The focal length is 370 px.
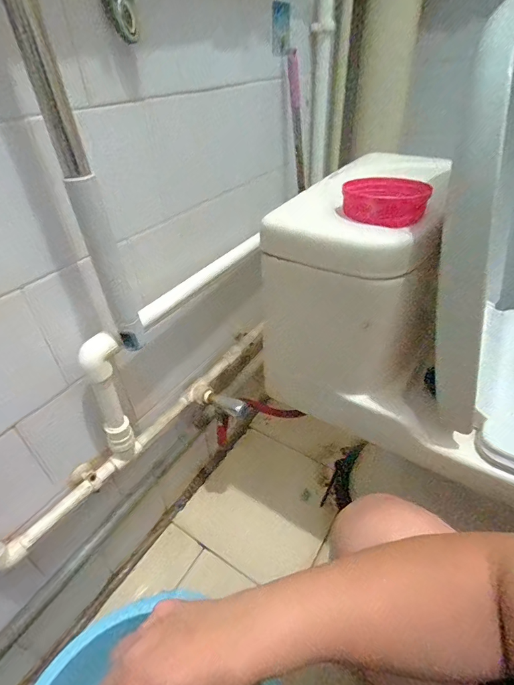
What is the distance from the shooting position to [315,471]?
2.934 feet

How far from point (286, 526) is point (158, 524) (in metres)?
0.273

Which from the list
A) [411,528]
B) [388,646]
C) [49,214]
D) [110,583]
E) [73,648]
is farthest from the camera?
[110,583]

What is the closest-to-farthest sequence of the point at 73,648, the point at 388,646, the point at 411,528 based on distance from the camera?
the point at 388,646
the point at 411,528
the point at 73,648

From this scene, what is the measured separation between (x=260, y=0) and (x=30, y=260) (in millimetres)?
554

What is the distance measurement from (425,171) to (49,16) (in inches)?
20.32

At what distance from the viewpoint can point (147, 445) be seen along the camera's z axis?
0.613 m

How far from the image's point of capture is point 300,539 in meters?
0.766

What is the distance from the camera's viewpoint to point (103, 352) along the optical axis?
1.523ft

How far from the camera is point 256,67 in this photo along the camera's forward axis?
0.676 metres

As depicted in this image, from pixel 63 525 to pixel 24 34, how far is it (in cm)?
61.2

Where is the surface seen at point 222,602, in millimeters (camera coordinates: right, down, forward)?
(-27, 199, 285)

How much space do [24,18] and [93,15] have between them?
0.139 m

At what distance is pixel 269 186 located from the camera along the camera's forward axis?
815 mm

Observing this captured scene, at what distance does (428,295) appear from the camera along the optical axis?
1.263 ft

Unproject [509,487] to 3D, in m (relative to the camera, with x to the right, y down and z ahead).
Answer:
(0.293, 0.169, 0.434)

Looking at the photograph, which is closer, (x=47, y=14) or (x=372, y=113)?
(x=47, y=14)

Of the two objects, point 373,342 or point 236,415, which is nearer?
point 373,342

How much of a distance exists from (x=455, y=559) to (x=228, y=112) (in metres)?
0.810

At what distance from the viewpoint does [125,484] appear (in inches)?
25.72

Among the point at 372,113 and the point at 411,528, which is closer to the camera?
the point at 411,528

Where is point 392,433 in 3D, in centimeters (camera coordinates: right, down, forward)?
(17.7, 11.8, 48.7)

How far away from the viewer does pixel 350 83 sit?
2.724 ft
